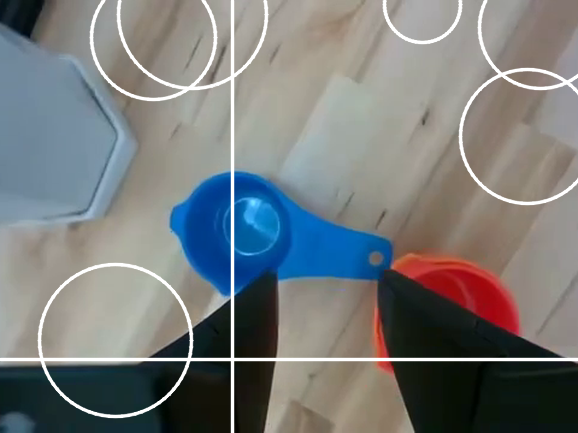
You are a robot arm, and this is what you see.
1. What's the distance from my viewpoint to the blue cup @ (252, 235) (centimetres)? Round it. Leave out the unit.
29
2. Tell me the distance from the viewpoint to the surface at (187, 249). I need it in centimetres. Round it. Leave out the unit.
25
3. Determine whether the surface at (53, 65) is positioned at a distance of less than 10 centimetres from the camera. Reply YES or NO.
NO
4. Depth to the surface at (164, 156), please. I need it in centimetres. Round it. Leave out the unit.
30
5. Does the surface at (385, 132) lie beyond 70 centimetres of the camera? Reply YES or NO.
NO
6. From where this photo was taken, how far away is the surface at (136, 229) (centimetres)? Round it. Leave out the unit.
30
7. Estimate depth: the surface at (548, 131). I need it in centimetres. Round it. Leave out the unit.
27
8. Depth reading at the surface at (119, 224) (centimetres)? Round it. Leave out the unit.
30
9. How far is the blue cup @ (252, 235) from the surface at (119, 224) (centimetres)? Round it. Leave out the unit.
11
